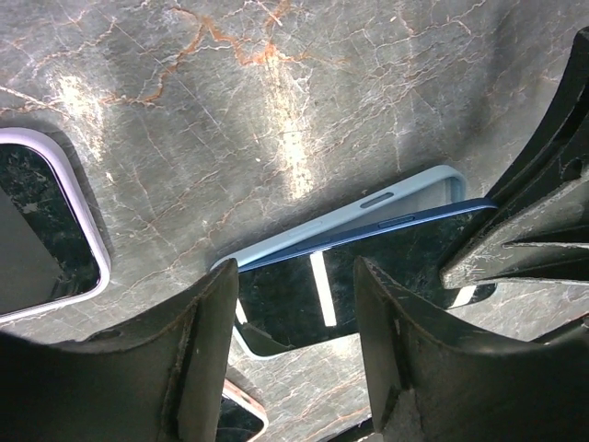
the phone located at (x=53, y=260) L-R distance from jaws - Left by 98 mm
